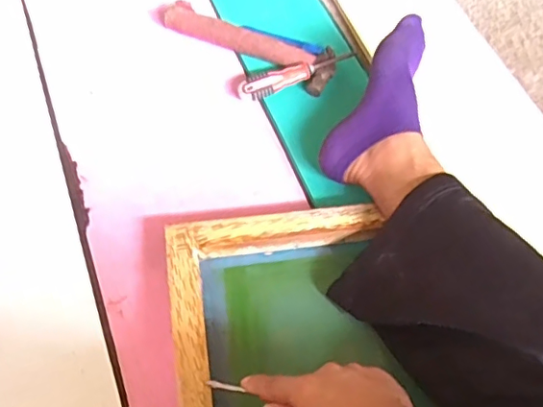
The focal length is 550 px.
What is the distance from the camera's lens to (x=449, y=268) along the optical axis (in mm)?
560

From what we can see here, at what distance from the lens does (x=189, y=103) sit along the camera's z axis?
30.01 inches

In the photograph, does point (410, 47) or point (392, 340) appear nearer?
point (392, 340)

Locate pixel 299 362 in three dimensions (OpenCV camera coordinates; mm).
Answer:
(30, 169, 585)

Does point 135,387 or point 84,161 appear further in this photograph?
point 84,161

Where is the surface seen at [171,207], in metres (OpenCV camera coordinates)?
(-0.123, 0.005, 0.681)

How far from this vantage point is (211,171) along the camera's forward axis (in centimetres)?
71.8

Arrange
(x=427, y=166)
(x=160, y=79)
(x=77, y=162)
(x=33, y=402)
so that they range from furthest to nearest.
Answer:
(x=160, y=79) → (x=77, y=162) → (x=427, y=166) → (x=33, y=402)

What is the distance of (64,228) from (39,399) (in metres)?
0.195

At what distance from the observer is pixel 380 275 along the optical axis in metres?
0.593

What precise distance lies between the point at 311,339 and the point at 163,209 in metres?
0.238

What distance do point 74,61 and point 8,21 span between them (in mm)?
124

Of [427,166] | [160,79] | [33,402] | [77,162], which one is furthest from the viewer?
[160,79]

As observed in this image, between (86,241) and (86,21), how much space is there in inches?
14.04

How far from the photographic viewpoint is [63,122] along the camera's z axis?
0.719 metres

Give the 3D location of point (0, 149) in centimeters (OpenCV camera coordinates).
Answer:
(-34.5, -6.9, 70.3)

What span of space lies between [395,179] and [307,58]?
23.9cm

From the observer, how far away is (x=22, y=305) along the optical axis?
61.0cm

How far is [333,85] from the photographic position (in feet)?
2.516

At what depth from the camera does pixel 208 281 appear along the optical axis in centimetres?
63.5

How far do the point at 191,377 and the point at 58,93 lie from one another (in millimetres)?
428

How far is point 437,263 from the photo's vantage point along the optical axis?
56.7 centimetres

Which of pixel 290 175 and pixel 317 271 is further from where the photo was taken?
pixel 290 175
